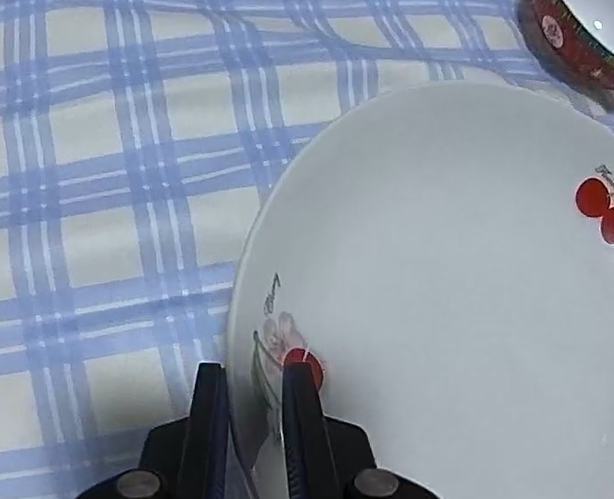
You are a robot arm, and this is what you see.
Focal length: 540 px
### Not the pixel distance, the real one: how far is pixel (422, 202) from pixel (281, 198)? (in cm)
6 centimeters.

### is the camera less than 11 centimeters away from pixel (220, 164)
No.

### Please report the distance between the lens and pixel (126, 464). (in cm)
18 centimeters.

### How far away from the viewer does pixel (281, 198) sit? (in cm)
14 centimeters.

